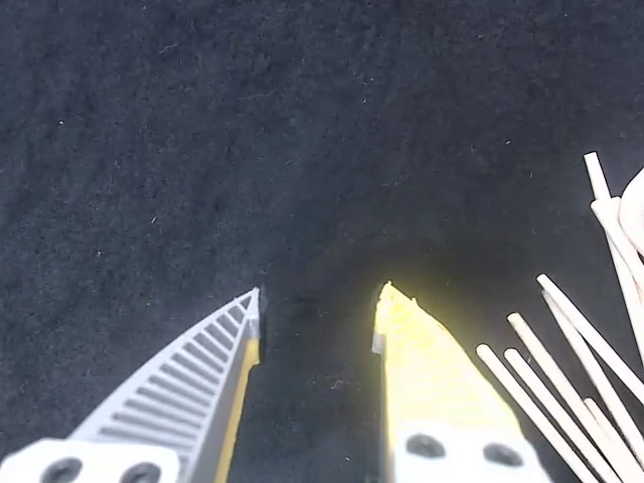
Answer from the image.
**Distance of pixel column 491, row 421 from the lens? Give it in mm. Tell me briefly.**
The camera sees pixel column 491, row 421 at a depth of 80mm.

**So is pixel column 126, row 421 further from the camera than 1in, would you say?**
Yes.

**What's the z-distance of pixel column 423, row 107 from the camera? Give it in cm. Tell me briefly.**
Seen from the camera, pixel column 423, row 107 lies at a depth of 20cm.

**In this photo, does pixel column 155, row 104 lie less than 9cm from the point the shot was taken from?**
No.

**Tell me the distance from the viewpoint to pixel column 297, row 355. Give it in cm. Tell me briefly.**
Pixel column 297, row 355 lies at roughly 20cm from the camera.

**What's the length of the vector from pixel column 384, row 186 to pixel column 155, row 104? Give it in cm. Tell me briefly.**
A string stretched from pixel column 384, row 186 to pixel column 155, row 104 would measure 10cm.

